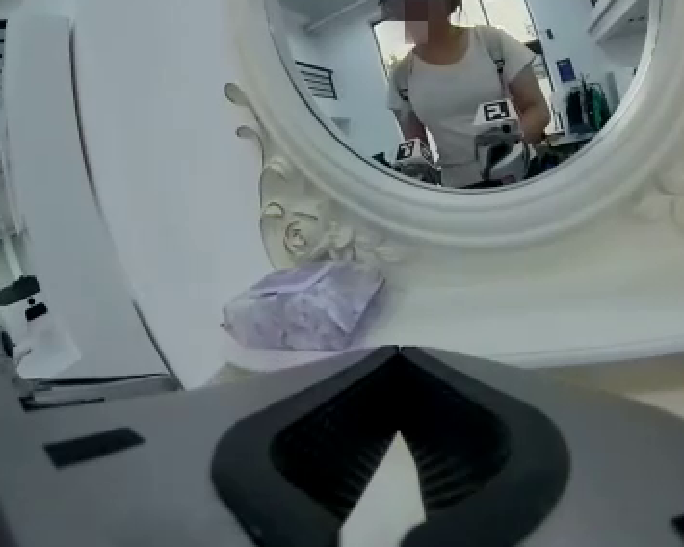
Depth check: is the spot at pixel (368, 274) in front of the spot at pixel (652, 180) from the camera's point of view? No
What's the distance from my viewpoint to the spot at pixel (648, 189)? Approx. 16.2 cm
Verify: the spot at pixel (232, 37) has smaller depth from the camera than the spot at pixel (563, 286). No
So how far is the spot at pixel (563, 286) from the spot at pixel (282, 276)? Approx. 29.7 cm
